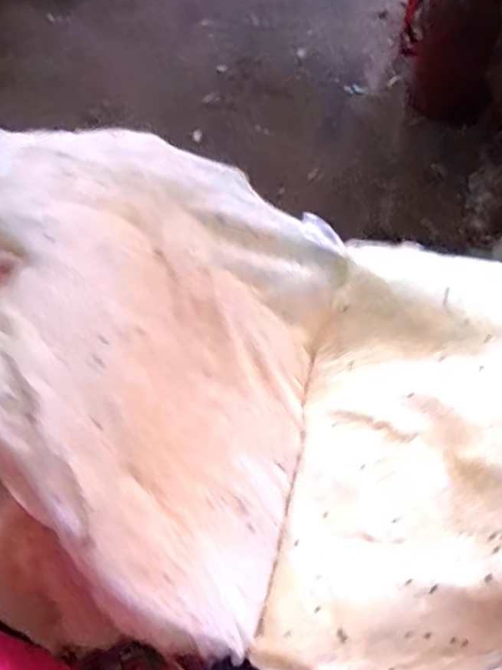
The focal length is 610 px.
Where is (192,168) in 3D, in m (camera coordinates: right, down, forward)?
(-0.042, -0.120, 0.467)

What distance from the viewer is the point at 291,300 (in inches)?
19.07

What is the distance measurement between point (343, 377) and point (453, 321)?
0.295 feet

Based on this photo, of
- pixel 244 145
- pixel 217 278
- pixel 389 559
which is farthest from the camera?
pixel 244 145

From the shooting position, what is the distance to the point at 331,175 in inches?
57.93

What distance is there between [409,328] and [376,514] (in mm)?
158

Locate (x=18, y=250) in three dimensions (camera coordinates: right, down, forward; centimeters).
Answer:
(-11.6, -4.1, 32.0)

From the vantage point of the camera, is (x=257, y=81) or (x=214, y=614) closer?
(x=214, y=614)

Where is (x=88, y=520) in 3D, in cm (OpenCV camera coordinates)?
(-6.7, 7.8, 25.1)

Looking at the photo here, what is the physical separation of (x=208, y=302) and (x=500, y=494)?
0.726 feet

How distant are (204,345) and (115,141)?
5.77 inches

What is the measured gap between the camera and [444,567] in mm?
298

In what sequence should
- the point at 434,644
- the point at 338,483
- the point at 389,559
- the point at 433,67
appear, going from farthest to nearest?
the point at 433,67 → the point at 338,483 → the point at 389,559 → the point at 434,644

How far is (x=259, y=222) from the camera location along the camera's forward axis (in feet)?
1.59

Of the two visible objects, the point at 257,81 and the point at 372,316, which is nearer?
the point at 372,316

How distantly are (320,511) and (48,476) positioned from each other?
0.596 feet

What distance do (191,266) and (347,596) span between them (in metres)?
0.23

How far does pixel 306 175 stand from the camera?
4.763 ft

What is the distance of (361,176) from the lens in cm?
147.4

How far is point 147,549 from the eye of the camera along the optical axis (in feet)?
0.91

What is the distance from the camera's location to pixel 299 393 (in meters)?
0.46

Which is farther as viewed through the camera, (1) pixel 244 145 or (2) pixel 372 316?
(1) pixel 244 145

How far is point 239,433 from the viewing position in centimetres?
38.9
